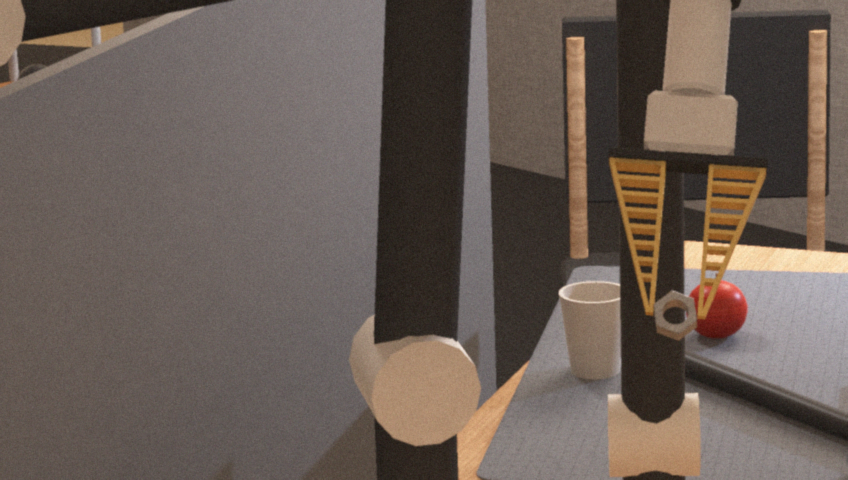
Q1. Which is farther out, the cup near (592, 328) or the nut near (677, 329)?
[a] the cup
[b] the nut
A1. [a]

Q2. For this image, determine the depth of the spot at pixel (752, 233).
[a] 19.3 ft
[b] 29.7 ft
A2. [a]

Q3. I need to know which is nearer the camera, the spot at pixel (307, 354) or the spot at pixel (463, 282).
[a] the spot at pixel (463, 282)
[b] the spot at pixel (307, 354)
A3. [b]

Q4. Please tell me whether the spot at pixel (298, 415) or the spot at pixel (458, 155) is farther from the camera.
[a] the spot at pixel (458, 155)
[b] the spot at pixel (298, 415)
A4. [b]

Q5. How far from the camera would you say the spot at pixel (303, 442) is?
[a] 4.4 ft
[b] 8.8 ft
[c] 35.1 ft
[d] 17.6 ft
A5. [b]

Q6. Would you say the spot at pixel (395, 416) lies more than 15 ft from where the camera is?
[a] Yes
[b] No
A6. [b]

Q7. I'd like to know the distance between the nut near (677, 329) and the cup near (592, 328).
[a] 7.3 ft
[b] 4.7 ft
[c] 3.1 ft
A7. [c]

